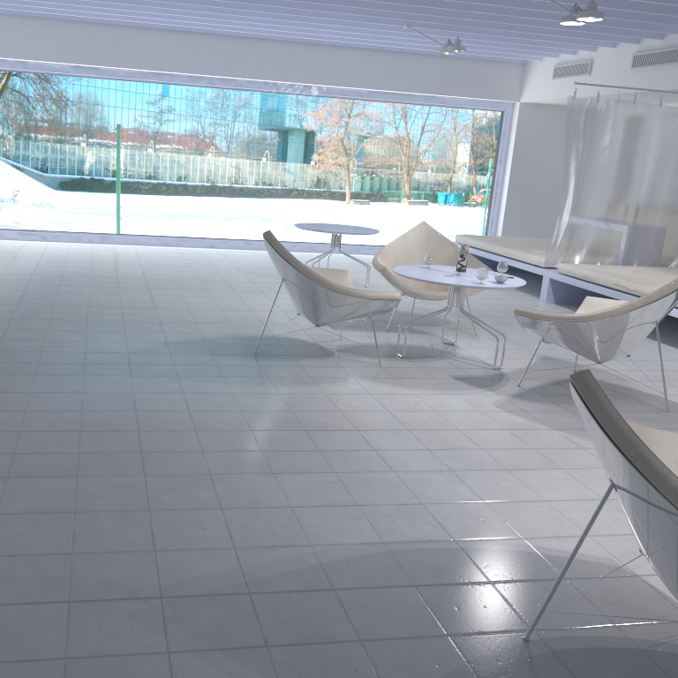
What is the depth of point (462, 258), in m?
4.94
